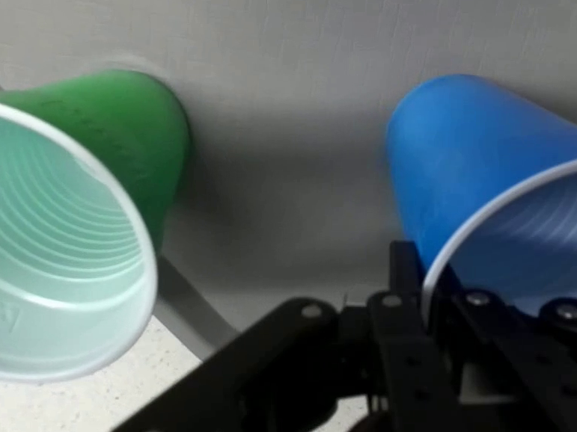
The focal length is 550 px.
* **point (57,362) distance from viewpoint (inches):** 7.1
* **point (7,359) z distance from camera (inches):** 7.1
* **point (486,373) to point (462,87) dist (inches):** 5.6
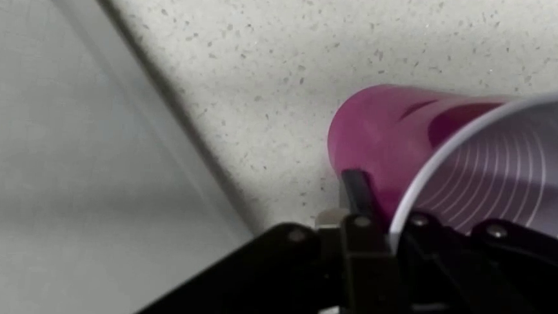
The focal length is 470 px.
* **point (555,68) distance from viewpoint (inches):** 10.2
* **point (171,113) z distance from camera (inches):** 8.7
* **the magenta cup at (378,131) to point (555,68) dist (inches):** 5.7
